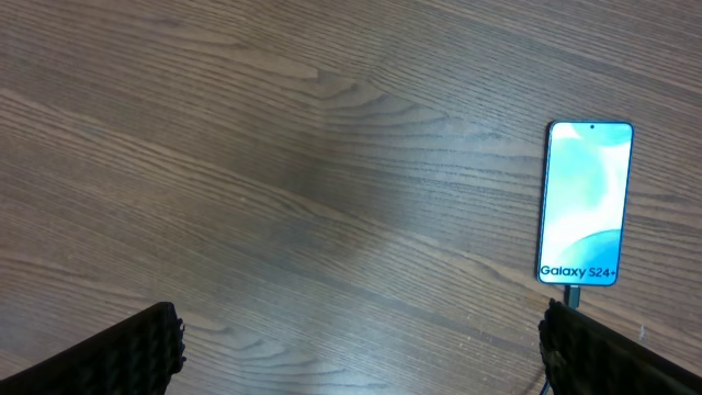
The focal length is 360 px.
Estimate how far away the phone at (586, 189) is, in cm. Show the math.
Real size ≈ 15.7 cm
Edges: (578, 284), (592, 120)
Size in pixels = sqrt((592 - 578)^2 + (284 - 120)^2) = 165 px
Distance = focal length * real size / size in pixels = 360 * 15.7 / 165 = 34.3 cm
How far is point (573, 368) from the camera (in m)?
0.075
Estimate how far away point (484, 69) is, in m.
0.336
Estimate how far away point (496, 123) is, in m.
0.341
